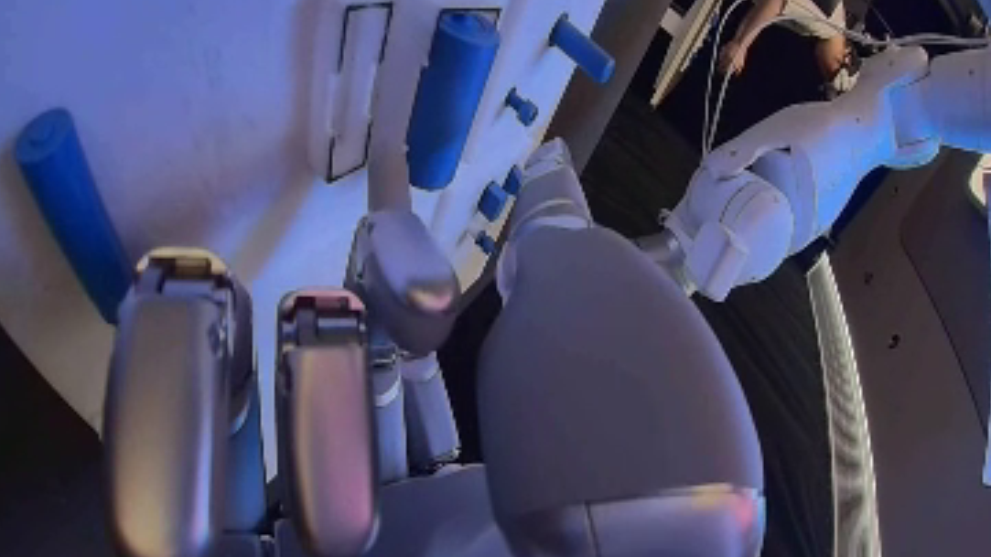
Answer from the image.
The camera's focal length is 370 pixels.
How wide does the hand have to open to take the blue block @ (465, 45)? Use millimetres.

Approximately 23 millimetres.

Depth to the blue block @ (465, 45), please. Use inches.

Approximately 4.8 inches.

